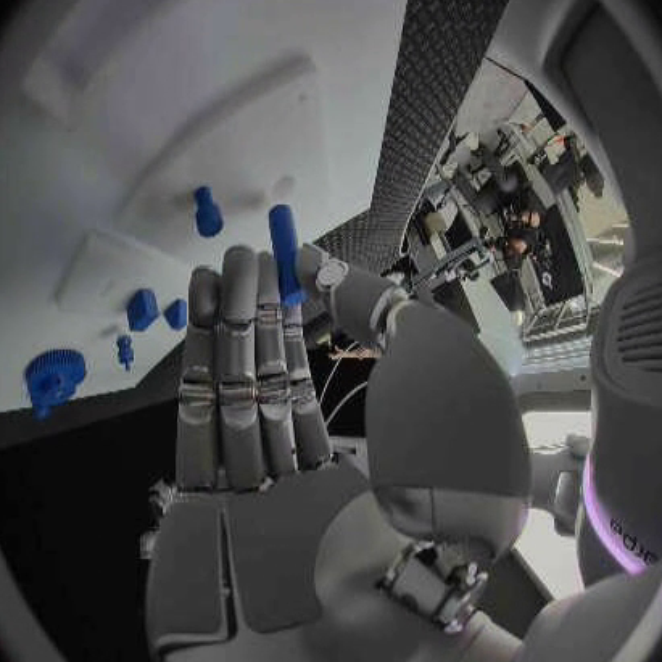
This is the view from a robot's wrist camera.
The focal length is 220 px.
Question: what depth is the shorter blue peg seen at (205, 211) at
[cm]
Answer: 9 centimeters.

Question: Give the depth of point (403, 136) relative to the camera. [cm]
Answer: 15 centimeters.

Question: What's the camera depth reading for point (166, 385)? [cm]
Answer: 35 centimeters.

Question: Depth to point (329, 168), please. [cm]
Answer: 14 centimeters.

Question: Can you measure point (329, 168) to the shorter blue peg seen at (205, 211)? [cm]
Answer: 9 centimeters.

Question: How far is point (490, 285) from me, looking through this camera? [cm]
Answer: 252 centimeters.

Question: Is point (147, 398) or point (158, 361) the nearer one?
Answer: Point (158, 361).

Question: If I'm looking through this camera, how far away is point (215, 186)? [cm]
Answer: 10 centimeters.

